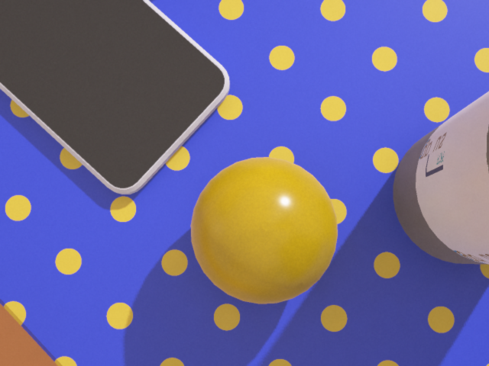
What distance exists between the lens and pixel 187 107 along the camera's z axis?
0.958 feet

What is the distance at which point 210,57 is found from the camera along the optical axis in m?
0.295

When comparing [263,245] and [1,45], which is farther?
[1,45]

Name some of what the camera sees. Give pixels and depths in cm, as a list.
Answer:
- ball (263, 230): 23.7 cm

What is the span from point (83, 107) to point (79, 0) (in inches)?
1.87

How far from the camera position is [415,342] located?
28.9cm

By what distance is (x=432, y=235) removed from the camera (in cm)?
25.8

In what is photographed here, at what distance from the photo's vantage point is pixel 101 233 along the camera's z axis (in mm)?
294

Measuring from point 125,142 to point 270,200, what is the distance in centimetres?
8.1

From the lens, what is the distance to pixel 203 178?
0.297 m

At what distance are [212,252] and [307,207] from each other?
38 millimetres

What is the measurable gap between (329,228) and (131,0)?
5.28 inches

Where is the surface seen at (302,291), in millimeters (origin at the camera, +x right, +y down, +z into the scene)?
(22, 41, 257)

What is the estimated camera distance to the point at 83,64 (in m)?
0.294

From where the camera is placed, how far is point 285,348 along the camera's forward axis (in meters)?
0.289

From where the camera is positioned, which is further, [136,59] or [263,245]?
[136,59]

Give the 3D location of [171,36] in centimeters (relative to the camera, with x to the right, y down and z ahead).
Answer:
(-3.2, -6.4, 29.6)
